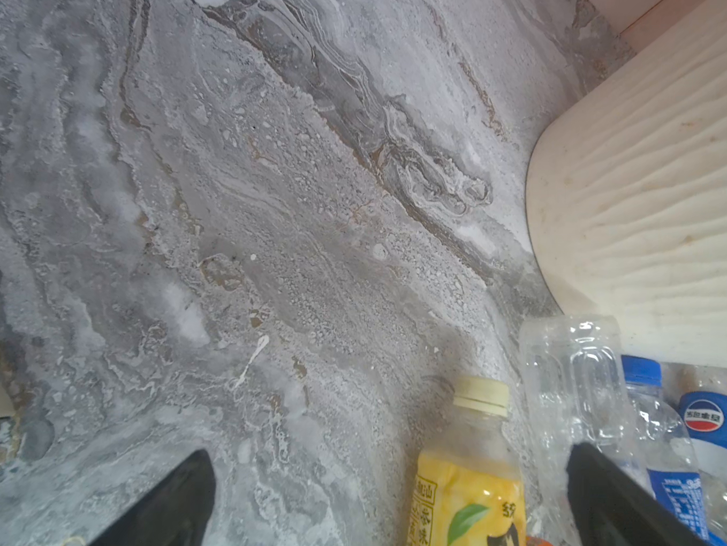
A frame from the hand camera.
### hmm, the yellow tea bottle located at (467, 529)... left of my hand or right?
right

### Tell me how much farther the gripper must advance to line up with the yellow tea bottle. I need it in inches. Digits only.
1.4

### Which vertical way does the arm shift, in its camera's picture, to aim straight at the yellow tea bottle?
down

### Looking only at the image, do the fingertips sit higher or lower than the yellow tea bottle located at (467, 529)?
higher

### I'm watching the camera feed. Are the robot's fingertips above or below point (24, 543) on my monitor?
above

